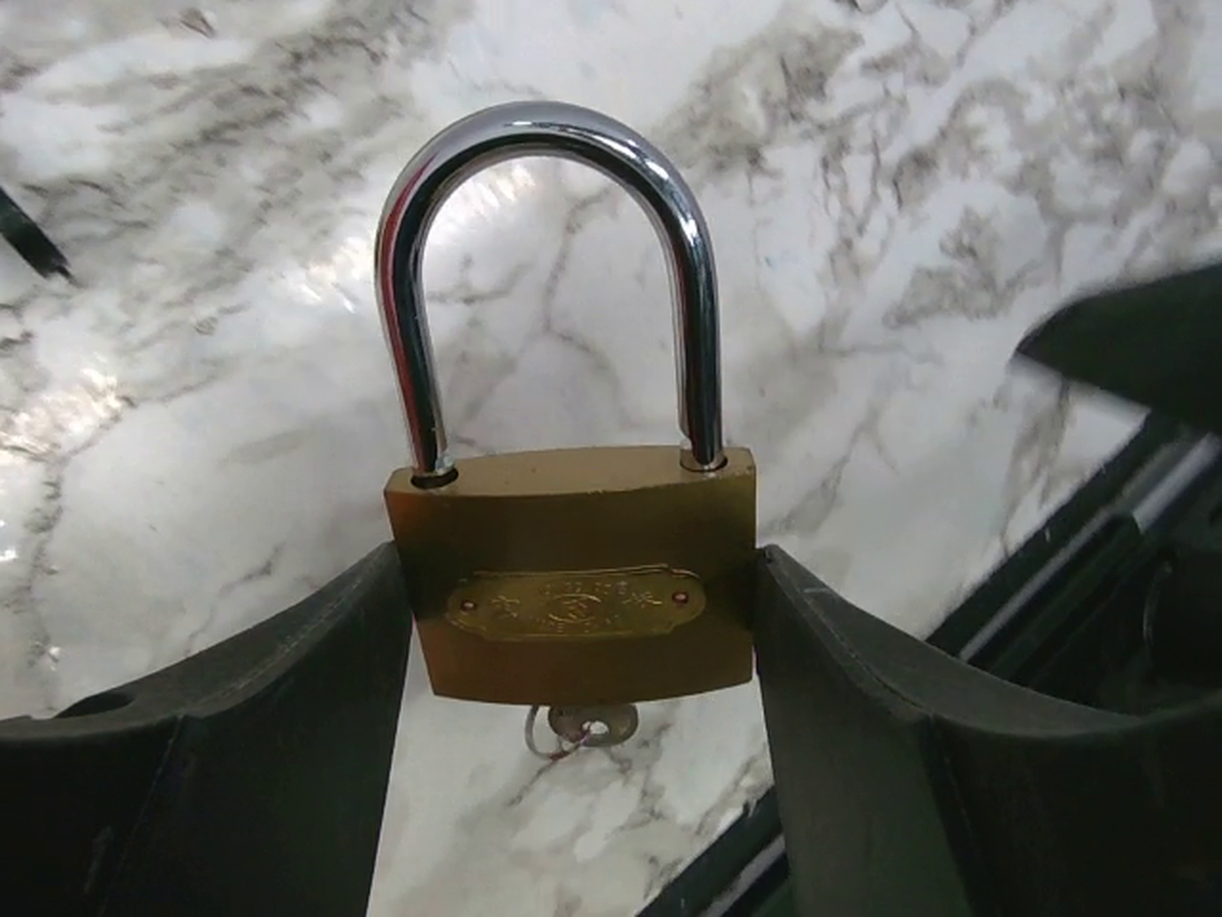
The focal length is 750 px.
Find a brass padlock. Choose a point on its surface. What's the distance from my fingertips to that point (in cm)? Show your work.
Where the fingertips would meet: at (584, 562), depth ≈ 14.9 cm
Brass padlock: at (579, 574), depth ≈ 13.5 cm
Forward = object depth - fingertip depth = 13.5 - 14.9 = -1.4 cm
Right of the fingertips ≈ 0.0 cm
Down from the fingertips ≈ 0.0 cm
Straight-line distance = √(forward² + right² + down²) = √((-1.4)² + 0.0² + 0.0²) = 1.4 cm
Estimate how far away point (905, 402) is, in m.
0.277
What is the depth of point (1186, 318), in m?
0.116
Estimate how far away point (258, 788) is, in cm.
7.9
